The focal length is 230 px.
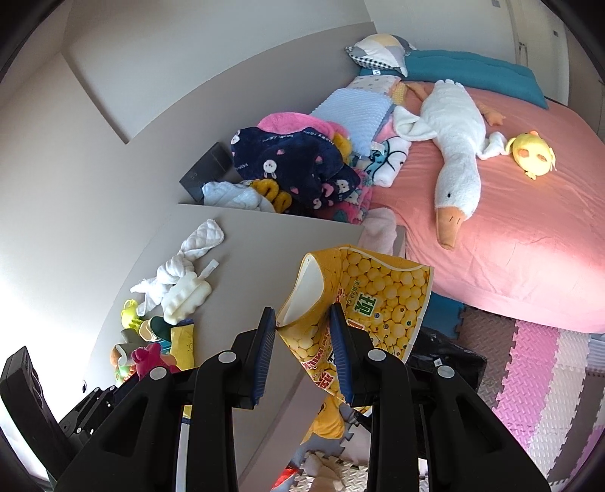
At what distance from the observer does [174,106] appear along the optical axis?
17.55 inches

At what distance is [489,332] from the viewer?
2.248 ft

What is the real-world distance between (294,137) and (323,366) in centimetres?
51.1

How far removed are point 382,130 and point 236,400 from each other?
87.0cm

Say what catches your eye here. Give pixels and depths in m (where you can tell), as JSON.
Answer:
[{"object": "open yellow snack bag", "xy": [378, 299], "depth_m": 0.134}, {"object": "white goose plush", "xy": [454, 151], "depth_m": 0.554}, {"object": "magenta toy", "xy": [146, 358], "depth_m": 0.151}, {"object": "pink bed", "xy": [511, 246]}]

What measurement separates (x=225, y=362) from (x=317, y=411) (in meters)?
0.324

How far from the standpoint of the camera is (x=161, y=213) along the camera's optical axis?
0.514m

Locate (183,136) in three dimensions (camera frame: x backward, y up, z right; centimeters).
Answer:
(-50.2, 31.5, -31.5)

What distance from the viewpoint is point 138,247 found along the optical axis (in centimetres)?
47.5

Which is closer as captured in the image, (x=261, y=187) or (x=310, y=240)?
(x=310, y=240)

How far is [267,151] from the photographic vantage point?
0.529m

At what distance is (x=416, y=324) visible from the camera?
125 mm

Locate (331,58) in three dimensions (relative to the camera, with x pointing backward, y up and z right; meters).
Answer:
(-0.949, 1.092, 0.163)

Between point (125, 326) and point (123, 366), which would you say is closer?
point (123, 366)

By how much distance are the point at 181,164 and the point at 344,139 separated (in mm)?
440

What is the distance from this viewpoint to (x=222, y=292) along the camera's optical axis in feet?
1.029

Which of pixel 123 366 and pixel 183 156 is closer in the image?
pixel 123 366

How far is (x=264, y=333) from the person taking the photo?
9.3cm
